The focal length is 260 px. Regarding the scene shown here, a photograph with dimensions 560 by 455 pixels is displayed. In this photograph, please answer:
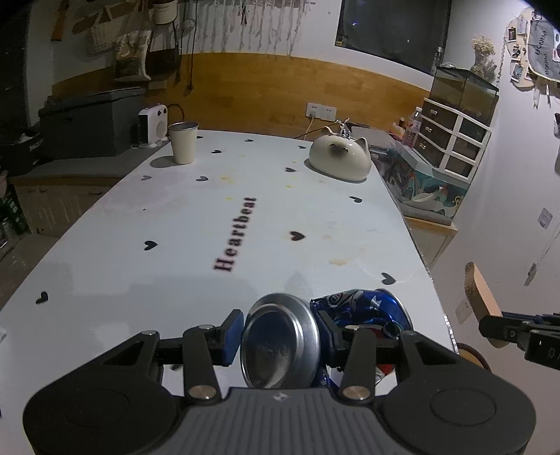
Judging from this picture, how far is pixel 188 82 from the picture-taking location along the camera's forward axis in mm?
1234

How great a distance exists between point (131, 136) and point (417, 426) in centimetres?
167.8

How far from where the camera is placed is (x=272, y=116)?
4.459ft

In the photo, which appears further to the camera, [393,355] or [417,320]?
[417,320]

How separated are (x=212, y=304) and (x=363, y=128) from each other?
1285 mm

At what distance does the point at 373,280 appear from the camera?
1.283ft

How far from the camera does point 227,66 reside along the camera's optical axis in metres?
1.18

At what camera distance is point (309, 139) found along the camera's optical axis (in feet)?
4.68

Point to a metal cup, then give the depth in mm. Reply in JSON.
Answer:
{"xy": [183, 142], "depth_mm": 593}

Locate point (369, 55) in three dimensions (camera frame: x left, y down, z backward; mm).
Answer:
(-498, -1108, -1072)

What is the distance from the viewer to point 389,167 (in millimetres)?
1155

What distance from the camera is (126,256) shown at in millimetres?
368

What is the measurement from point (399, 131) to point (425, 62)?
550 mm

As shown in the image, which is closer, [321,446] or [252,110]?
[321,446]

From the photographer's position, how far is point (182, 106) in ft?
4.37

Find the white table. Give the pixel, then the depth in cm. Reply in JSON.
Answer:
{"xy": [175, 228], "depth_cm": 43.4}

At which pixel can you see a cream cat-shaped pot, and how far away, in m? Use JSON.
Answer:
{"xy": [340, 158], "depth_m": 0.627}

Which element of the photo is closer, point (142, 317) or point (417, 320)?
point (142, 317)

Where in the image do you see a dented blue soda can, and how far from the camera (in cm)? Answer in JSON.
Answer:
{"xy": [280, 345], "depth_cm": 11.9}

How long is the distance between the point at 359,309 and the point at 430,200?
1122 millimetres

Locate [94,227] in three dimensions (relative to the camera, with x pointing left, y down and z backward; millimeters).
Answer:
(356, -53, -409)
